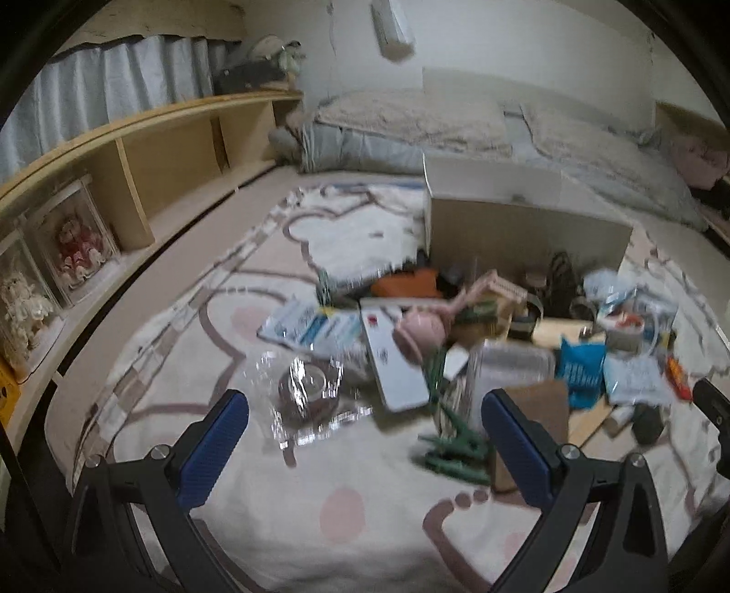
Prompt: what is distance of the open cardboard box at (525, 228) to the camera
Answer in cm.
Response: Maybe 28.3 cm.

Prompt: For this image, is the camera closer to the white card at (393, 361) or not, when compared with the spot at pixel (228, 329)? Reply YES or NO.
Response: YES

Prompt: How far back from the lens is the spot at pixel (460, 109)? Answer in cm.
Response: Depth: 80.0 cm.

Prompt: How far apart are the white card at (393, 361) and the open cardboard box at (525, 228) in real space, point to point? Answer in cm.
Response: About 23.0 cm apart.

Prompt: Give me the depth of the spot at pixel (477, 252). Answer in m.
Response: It's about 0.317 m away.

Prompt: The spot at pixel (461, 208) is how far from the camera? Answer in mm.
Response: Around 285 mm.

